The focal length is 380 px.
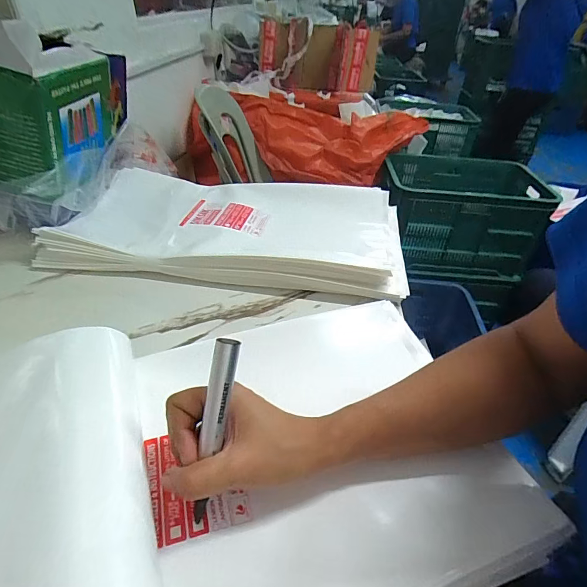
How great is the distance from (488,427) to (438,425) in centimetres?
4.3

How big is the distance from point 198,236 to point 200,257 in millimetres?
54

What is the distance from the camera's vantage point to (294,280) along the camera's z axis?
0.500 metres

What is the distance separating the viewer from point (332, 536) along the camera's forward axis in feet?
0.856

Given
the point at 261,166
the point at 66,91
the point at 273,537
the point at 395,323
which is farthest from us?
the point at 261,166

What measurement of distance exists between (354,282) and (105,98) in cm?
48.5

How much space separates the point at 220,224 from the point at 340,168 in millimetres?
858

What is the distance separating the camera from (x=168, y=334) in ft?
1.432

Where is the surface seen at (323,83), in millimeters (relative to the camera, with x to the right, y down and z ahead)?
(122, -842, 1538)

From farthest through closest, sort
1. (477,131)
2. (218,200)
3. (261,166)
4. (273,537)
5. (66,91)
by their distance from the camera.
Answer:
(477,131)
(261,166)
(218,200)
(66,91)
(273,537)

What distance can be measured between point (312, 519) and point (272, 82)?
1.533 metres

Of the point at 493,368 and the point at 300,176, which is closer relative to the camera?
the point at 493,368

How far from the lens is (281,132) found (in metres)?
1.309

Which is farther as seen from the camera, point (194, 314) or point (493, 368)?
point (194, 314)

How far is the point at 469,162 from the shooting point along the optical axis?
1444 mm

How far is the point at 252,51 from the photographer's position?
148.5 cm

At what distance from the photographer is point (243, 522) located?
0.867 feet

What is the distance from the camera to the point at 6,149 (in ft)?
1.620

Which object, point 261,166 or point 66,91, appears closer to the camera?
point 66,91

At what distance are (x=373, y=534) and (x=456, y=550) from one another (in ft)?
0.181

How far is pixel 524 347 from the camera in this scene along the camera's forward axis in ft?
0.972

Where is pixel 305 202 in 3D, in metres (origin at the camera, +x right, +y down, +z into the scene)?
(0.020, -0.154, 0.649)

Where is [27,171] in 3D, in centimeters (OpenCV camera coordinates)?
(-35.1, -16.1, 51.0)
